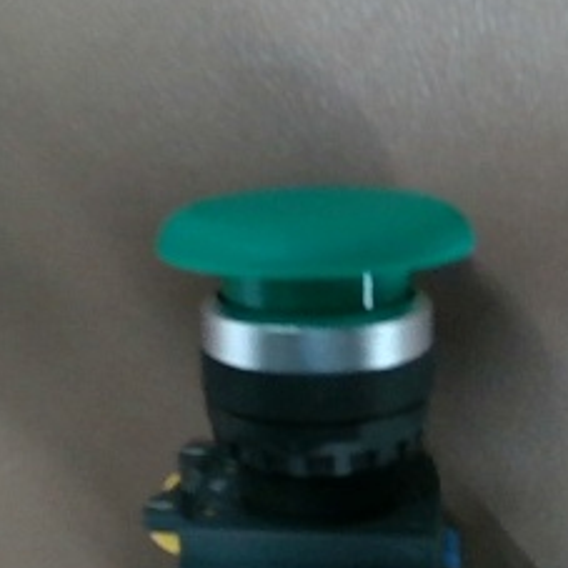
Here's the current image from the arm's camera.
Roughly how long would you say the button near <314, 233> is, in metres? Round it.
0.04 m
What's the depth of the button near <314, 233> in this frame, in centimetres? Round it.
11 cm
